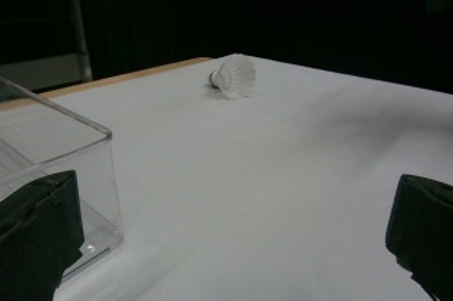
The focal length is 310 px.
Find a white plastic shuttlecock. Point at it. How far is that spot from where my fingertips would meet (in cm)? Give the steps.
Where the fingertips would meet: pixel (231, 192), depth: about 11.4 cm
White plastic shuttlecock: pixel (232, 76), depth: about 46.7 cm
Forward = object depth - fingertip depth = 46.7 - 11.4 = 35.3 cm
Right of the fingertips: about 3.2 cm
Down from the fingertips: about -15.1 cm
Straight-line distance = sqrt(forward^2 + right^2 + down^2) = sqrt(35.3^2 + 3.2^2 + (-15.1)^2) = 38.5 cm
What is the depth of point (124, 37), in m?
1.46
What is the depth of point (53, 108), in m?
0.20
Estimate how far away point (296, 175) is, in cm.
28.9
